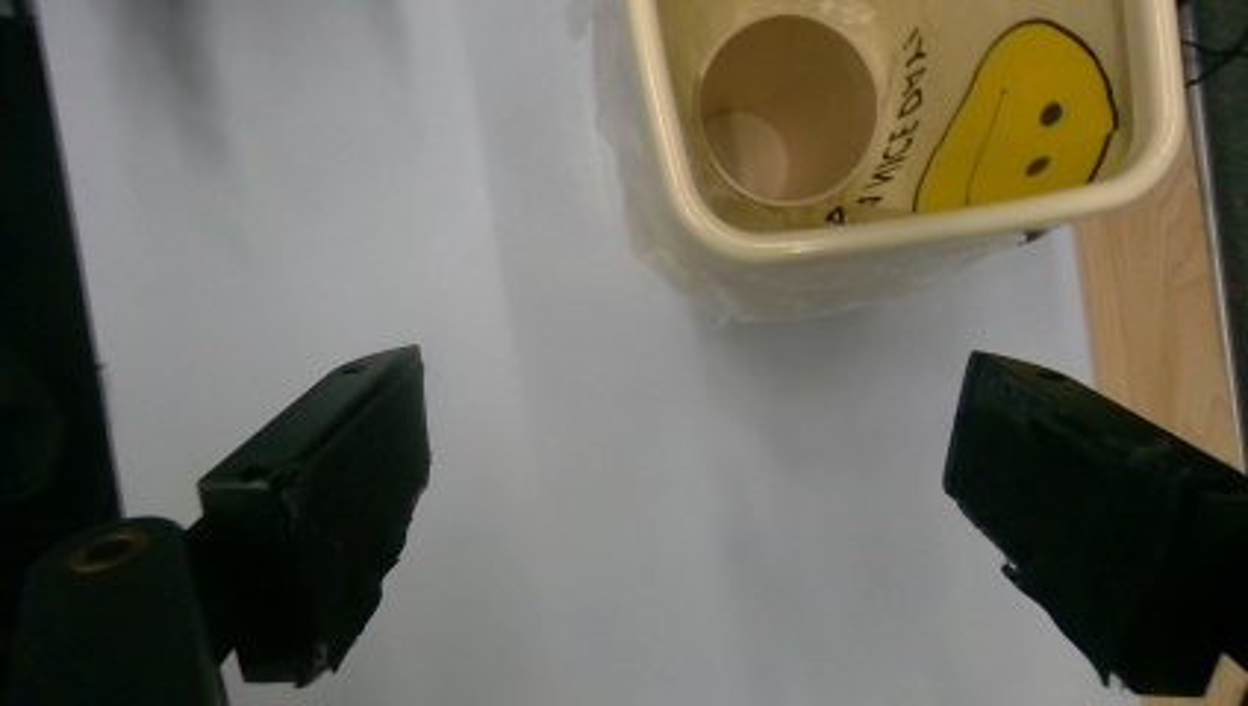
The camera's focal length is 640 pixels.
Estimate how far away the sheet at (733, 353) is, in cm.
32.6
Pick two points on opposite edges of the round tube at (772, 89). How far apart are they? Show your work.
True size ≈ 7.3 cm
Opposite edges: (730, 42), (850, 176)
Size in pixels = √((850 - 730)² + (176 - 42)²) = 180 px
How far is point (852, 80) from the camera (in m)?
0.254
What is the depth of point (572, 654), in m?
0.325
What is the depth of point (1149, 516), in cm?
6.3
